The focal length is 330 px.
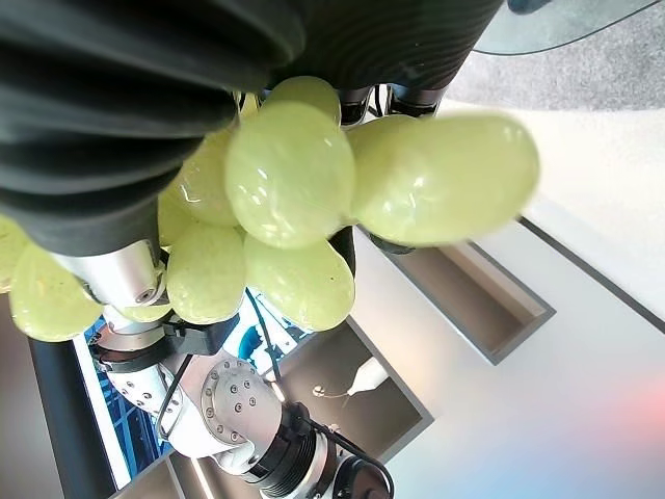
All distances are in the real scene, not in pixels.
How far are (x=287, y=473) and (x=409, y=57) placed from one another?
0.289 metres

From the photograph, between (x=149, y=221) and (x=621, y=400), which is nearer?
(x=149, y=221)

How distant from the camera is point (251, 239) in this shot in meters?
0.098

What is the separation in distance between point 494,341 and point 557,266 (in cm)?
40.4

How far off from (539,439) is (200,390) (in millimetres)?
1225

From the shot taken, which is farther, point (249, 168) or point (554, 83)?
point (554, 83)

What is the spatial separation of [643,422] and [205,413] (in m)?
1.424

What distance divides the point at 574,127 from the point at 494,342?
730 mm

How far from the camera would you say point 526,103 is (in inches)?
40.99

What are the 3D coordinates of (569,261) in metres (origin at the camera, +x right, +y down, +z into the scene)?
(0.980, -0.011, 1.279)

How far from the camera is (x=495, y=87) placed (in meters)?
1.097

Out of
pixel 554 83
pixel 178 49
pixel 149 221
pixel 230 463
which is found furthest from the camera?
pixel 554 83

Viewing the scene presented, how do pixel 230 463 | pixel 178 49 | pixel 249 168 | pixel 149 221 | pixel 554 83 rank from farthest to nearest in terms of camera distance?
pixel 554 83
pixel 230 463
pixel 149 221
pixel 249 168
pixel 178 49

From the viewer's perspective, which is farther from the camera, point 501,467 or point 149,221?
point 501,467

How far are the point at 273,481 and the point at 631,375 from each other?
1373mm

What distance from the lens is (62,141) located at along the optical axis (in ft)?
0.182

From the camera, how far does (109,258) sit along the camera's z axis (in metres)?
0.089

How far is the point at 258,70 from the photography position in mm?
54

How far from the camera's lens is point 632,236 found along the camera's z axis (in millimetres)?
1049

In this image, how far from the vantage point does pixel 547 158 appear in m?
1.121

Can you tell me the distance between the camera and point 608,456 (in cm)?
100.1

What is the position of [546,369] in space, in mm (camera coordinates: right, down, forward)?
(784, 360, 1129)

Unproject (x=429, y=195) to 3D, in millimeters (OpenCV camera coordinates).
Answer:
(23, -14, 67)
